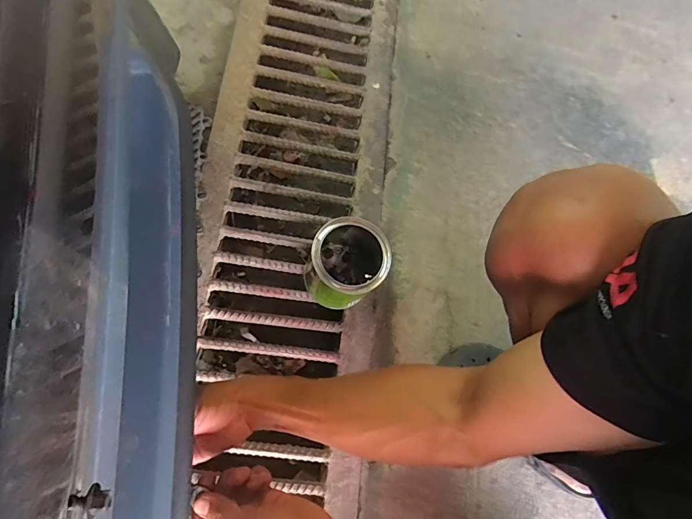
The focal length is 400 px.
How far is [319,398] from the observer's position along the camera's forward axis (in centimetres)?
41.9

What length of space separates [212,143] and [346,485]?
1.956 feet

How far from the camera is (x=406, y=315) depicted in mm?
668

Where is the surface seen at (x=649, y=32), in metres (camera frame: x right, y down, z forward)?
(0.697, -0.522, 0.926)

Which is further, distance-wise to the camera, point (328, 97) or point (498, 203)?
point (328, 97)

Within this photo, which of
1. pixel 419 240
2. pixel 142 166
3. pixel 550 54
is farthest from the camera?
pixel 550 54

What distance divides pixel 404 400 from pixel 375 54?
74.0 centimetres

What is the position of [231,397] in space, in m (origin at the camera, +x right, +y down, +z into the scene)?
(-0.124, 0.149, 0.437)

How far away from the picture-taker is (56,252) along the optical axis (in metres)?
0.161

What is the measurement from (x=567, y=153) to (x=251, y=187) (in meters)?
0.609

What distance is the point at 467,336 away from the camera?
654 mm

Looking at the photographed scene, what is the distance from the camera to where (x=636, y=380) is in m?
0.238

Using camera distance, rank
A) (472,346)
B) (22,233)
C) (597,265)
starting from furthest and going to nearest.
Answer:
(472,346)
(597,265)
(22,233)

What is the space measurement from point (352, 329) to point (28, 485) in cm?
53.4

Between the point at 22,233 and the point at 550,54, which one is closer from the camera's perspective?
the point at 22,233

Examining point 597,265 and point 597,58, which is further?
point 597,58

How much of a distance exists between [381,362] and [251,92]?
55.0 centimetres

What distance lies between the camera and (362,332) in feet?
2.159

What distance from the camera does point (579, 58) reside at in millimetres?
862

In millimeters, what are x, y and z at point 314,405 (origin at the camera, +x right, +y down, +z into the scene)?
(-32, 150, 416)

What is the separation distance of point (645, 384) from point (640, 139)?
0.789m

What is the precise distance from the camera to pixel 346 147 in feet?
2.973

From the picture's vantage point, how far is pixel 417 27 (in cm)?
88.8
